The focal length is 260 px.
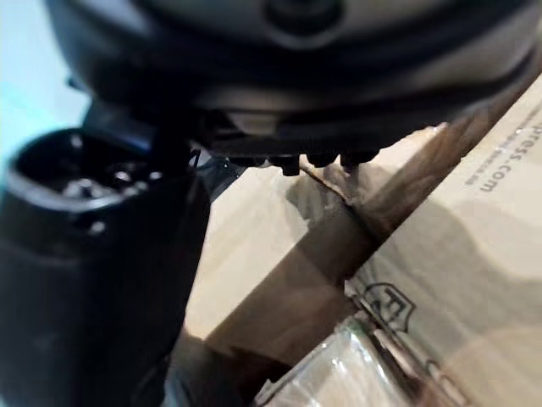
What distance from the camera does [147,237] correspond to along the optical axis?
6.6cm

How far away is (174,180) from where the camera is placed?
0.205ft

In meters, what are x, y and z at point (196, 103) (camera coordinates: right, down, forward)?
(-0.017, -0.022, 0.055)

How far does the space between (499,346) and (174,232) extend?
0.12 m

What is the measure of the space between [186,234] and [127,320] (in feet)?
0.09

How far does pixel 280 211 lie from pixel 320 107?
147 mm

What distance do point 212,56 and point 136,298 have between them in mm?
63

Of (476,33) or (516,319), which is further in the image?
(516,319)

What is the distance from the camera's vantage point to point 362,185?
16.7 centimetres

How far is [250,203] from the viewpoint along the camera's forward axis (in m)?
0.23

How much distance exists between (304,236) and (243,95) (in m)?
0.13

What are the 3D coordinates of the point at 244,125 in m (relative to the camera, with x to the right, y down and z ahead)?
(-0.008, -0.020, 0.064)

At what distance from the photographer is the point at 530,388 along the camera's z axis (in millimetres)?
83

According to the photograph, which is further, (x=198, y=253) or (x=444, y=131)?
(x=444, y=131)

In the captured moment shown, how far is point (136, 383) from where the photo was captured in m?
0.08

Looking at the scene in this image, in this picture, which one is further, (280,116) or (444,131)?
(444,131)

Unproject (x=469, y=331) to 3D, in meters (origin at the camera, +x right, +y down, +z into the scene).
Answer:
(0.078, 0.049, 0.103)

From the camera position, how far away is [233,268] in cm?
19.5

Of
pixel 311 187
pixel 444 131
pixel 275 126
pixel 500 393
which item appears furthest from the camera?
pixel 311 187

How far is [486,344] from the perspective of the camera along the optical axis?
0.10 meters

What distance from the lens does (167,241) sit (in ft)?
0.22

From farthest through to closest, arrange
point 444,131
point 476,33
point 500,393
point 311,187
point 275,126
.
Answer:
point 311,187 → point 444,131 → point 500,393 → point 275,126 → point 476,33

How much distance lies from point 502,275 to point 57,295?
0.15 m
